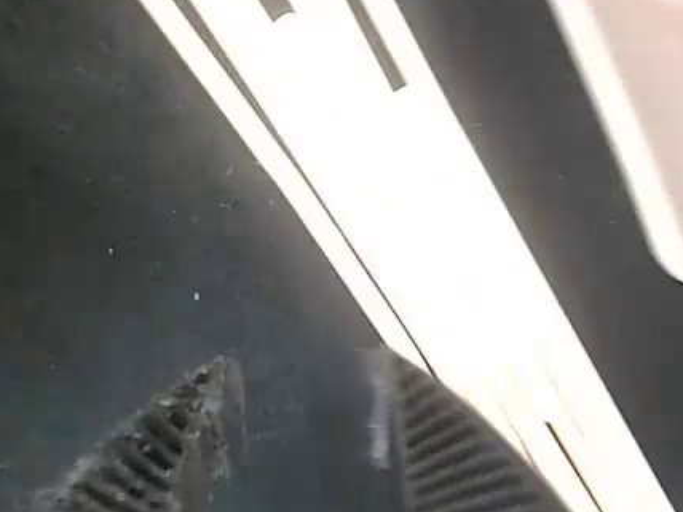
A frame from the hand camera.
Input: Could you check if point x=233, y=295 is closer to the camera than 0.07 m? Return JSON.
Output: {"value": false}
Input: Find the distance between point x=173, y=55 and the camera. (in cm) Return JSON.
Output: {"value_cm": 16.7}
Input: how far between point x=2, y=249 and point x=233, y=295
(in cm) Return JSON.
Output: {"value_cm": 5.4}
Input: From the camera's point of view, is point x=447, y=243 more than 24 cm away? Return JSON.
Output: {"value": false}
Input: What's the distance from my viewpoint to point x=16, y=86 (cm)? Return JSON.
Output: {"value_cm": 16.0}
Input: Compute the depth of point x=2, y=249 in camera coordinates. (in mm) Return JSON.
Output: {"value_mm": 163}
